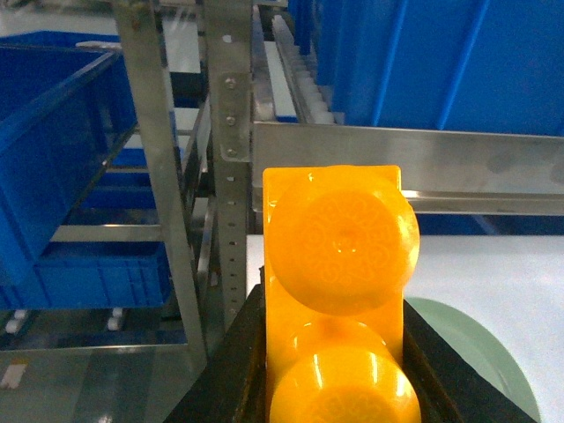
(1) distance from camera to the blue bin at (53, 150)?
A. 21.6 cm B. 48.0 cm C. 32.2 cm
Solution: B.
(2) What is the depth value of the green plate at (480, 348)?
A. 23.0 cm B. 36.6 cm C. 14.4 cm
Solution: B.
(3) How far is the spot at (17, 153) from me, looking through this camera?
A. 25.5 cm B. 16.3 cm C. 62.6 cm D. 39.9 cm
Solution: D.
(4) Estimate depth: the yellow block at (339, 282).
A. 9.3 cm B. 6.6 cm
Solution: B.
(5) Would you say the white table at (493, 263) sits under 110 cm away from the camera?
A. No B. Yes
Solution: B.
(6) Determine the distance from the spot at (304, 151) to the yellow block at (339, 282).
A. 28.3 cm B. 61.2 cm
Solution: A.
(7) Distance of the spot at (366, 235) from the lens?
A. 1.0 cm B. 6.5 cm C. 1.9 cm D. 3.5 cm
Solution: B.
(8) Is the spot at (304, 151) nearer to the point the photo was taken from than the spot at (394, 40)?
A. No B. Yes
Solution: A.
